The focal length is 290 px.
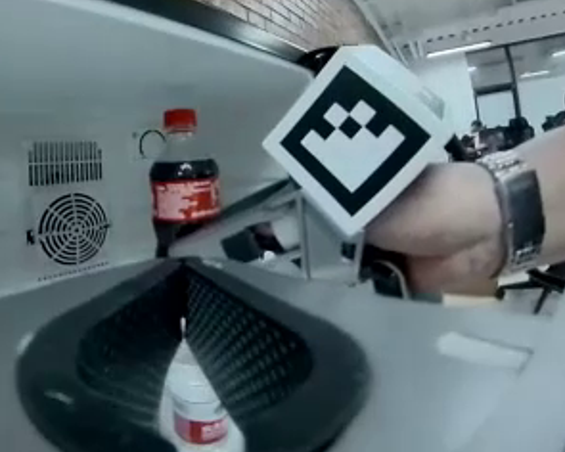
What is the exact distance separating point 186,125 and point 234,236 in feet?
0.358

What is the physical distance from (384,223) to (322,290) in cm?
7.4

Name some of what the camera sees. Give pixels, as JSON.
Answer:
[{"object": "red label", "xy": [203, 418]}]

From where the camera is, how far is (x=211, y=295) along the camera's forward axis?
0.328 feet

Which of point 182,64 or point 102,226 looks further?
point 102,226

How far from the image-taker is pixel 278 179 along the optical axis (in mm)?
332

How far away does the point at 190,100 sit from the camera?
0.279m

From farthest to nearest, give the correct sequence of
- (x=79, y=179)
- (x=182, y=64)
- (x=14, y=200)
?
(x=79, y=179), (x=14, y=200), (x=182, y=64)

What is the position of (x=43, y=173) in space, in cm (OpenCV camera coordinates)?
(-23.9, -3.7, 22.8)

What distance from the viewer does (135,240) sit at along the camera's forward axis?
13.49 inches

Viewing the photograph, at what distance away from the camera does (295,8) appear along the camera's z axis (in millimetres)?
1164

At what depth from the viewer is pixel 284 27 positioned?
1.056 m

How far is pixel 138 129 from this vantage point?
32.1cm

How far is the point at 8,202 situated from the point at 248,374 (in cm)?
27.5

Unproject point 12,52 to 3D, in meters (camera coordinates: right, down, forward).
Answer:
(-0.137, -0.082, 0.086)

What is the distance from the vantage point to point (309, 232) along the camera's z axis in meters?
0.162
